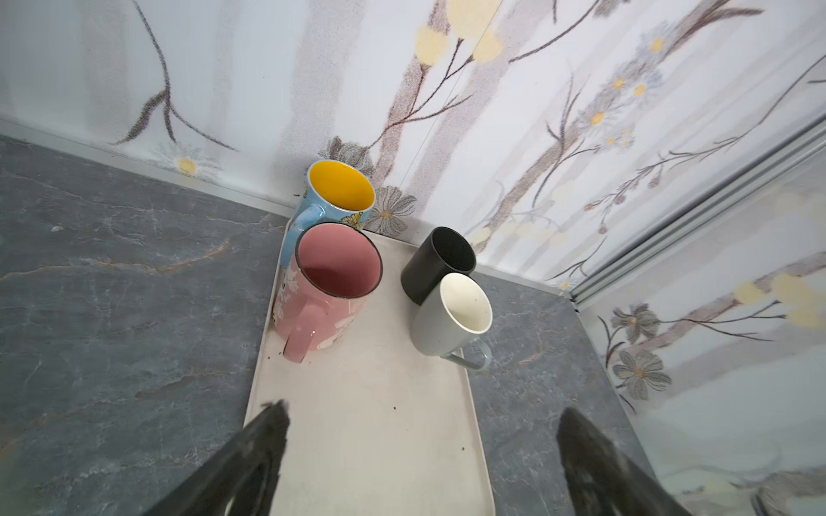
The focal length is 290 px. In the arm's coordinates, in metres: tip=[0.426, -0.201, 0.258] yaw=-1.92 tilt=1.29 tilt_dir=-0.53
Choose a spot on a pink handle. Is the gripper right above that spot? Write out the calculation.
Pink handle: at (299, 341)
Spot straight below the gripper: (268, 508)
Gap right in the image ≈ -0.022 m (as if seen from straight overhead; perspective puts the point's pixel right of the landing spot)
Gap up in the image ≈ 0.103 m
Image right, in the arm's axes = (cos(yaw), sin(yaw)) = (cos(-1.92), sin(-1.92)) = (-0.342, -0.940)
Image up, in the arm's axes = (-sin(yaw), cos(yaw)) = (0.940, -0.342)
Move = gap right × image right + gap up × image up = -0.022 × (-0.342, -0.940) + 0.103 × (0.940, -0.342) = (0.104, -0.015) m
New position = tip + move = (0.426, -0.201) + (0.104, -0.015) = (0.530, -0.216) m
Distance to move = √(0.104² + (-0.015)²) = 0.105 m
Lined up (within 0.02 m)? 0.105 ≥ 0.02, so no
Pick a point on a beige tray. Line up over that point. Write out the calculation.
Beige tray: at (383, 437)
Spot straight below the gripper: (268, 508)
Gap right in the image ≈ 0.100 m
Gap up in the image ≈ 0.060 m
Image right, in the arm's axes = (cos(yaw), sin(yaw)) = (cos(-1.92), sin(-1.92)) = (-0.342, -0.940)
Image up, in the arm's axes = (-sin(yaw), cos(yaw)) = (0.940, -0.342)
Move = gap right × image right + gap up × image up = 0.100 × (-0.342, -0.940) + 0.060 × (0.940, -0.342) = (0.022, -0.115) m
New position = tip + move = (0.426, -0.201) + (0.022, -0.115) = (0.448, -0.316) m
Distance to move = √(0.022² + (-0.115)²) = 0.117 m
Lined up before moving (within 0.02 m)? 0.117 ≥ 0.02, so no
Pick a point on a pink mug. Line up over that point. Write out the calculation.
Pink mug: at (342, 259)
Spot straight below the gripper: (268, 508)
Gap right in the image ≈ -0.006 m (as if seen from straight overhead; perspective puts the point's pixel right of the landing spot)
Gap up in the image ≈ 0.192 m
Image right, in the arm's axes = (cos(yaw), sin(yaw)) = (cos(-1.92), sin(-1.92)) = (-0.342, -0.940)
Image up, in the arm's axes = (-sin(yaw), cos(yaw)) = (0.940, -0.342)
Move = gap right × image right + gap up × image up = -0.006 × (-0.342, -0.940) + 0.192 × (0.940, -0.342) = (0.183, -0.060) m
New position = tip + move = (0.426, -0.201) + (0.183, -0.060) = (0.609, -0.261) m
Distance to move = √(0.183² + (-0.060)²) = 0.193 m
Lined up before moving (within 0.02 m)? 0.193 ≥ 0.02, so no
